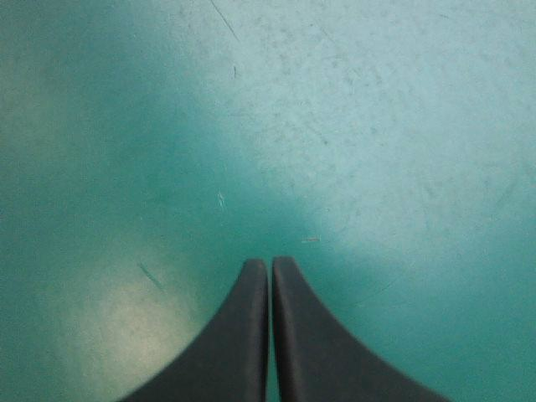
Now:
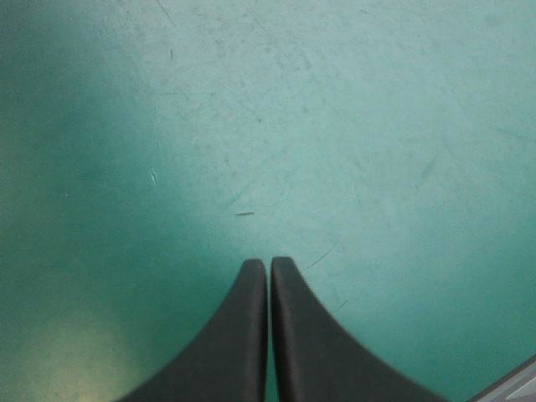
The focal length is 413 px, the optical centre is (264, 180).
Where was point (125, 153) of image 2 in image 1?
[192, 177]
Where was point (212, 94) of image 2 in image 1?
[277, 114]
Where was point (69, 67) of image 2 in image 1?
[135, 88]
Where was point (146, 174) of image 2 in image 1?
[214, 198]
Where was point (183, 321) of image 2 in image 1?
hidden
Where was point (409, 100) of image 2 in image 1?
[490, 119]
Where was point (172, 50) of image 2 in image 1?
[235, 67]
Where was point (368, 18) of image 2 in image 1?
[447, 24]
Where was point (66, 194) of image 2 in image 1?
[140, 218]
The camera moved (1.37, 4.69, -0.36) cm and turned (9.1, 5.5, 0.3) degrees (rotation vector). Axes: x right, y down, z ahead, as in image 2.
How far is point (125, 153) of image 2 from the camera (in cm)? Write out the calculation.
Same point in image 1: (192, 177)
Lens distortion: small
Without the rotation = (192, 177) rotated by (-9.1, -5.5, -0.3) degrees = (149, 244)
Disparity in y = 244 - 153 = 91 px
Pixels from centre = 244 - 180 = 64 px
Depth = (focal length * move down - pixels from centre * move ahead) / disparity = (413 * 4.69 - 64 * (-0.36)) / 91 = (1936.97 - (-23.04)) / 91 = 1960.01 / 91 = 21.5 cm
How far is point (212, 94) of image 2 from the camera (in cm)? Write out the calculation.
Same point in image 1: (277, 114)
Lens distortion: small
Without the rotation = (277, 114) rotated by (-9.1, -5.5, -0.3) degrees = (237, 180)
Disparity in y = 180 - 94 = 86 px
Pixels from centre = 180 - 180 = 0 px
Depth = (focal length * move down - pixels from centre * move ahead) / disparity = (413 * 4.69 - 0 * (-0.36)) / 86 = (1936.97 - 0) / 86 = 1936.97 / 86 = 22.5 cm
